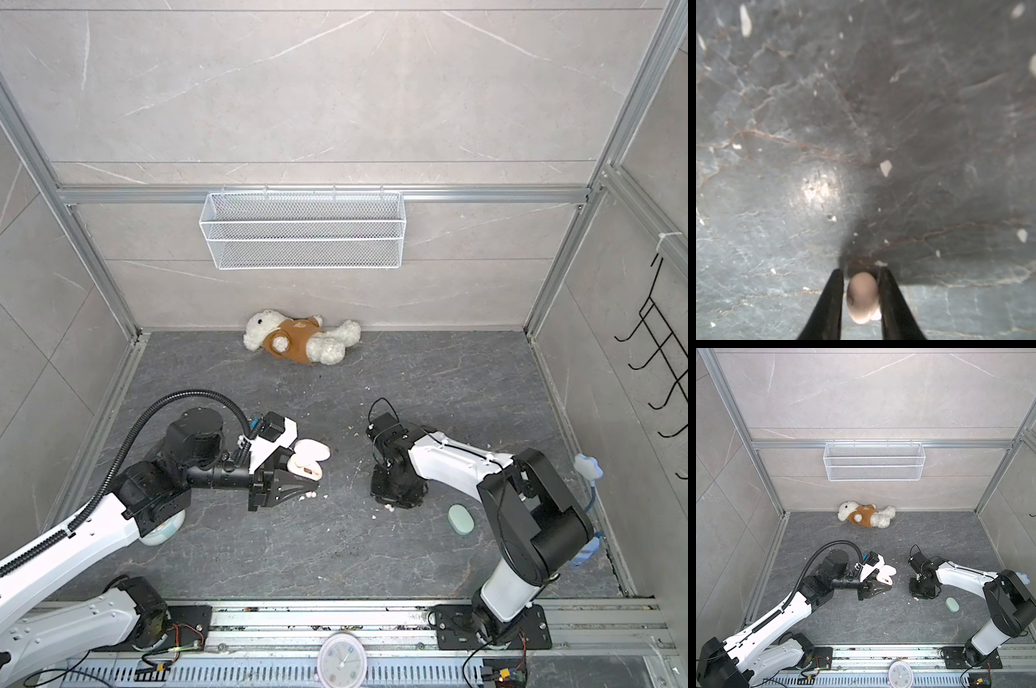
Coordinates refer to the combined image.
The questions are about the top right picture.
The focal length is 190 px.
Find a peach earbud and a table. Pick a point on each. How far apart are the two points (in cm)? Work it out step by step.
Peach earbud: at (862, 299), depth ≈ 9.1 cm
Table: at (778, 117), depth ≈ 6.9 cm
Gap in the image plane ≈ 8.2 cm
Depth gap = 9.1 - 6.9 = 2.2 cm
Distance = sqrt(gap in the image plane^2 + depth gap^2) = sqrt(8.2^2 + 2.2^2) = 8.5 cm
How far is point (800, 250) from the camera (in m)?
0.10
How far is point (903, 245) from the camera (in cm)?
8.5
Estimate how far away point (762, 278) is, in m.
0.11
